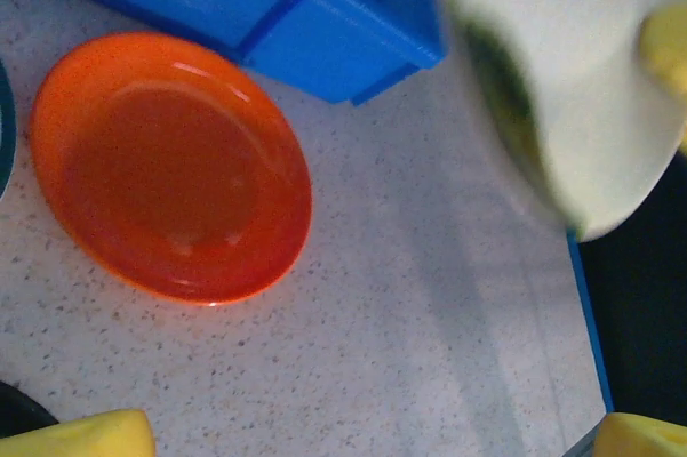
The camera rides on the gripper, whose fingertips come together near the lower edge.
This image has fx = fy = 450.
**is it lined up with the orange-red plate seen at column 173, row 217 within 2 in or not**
No

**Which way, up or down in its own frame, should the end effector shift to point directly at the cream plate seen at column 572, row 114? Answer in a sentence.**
Shift up.

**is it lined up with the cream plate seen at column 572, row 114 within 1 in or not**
No

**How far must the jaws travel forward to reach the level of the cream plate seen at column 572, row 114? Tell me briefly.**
Estimated 3.1 in.

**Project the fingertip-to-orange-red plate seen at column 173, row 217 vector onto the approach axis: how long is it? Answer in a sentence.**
It's 6.2 in.

